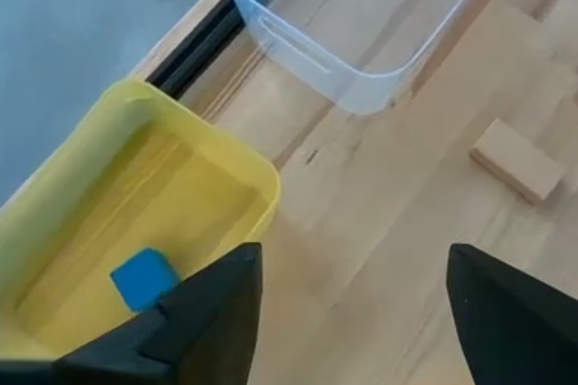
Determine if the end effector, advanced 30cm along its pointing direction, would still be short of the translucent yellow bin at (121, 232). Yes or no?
no
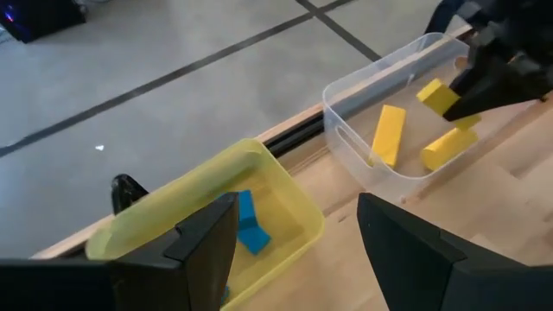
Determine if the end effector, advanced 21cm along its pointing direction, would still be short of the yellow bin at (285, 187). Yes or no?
no
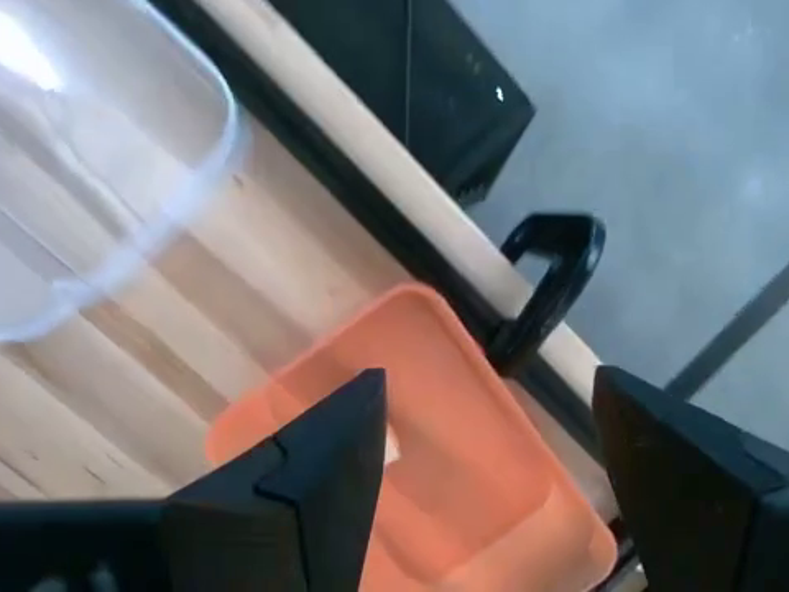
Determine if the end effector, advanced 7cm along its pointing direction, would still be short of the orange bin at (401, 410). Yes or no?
yes
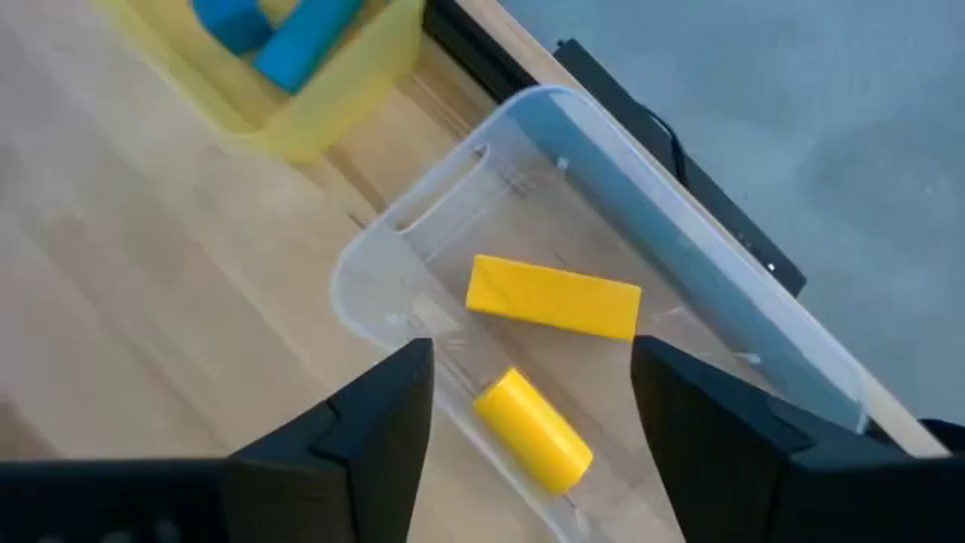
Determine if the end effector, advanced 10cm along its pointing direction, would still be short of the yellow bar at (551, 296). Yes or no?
yes
